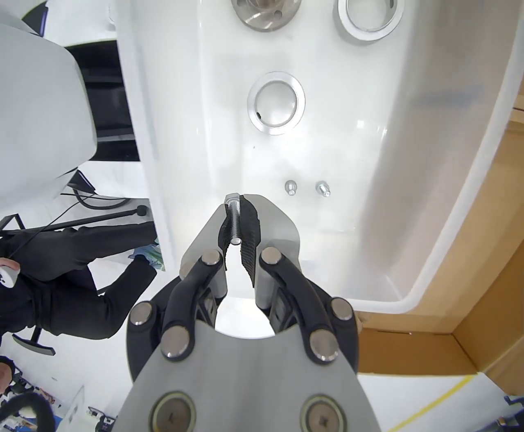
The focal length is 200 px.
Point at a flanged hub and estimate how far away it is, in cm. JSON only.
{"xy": [266, 12], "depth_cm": 13.8}
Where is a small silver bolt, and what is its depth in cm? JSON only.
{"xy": [233, 222], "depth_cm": 12.4}
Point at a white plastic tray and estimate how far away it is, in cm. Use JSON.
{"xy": [351, 135], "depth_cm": 18.0}
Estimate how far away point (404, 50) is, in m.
0.144
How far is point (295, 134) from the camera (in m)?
0.188
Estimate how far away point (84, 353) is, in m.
2.068
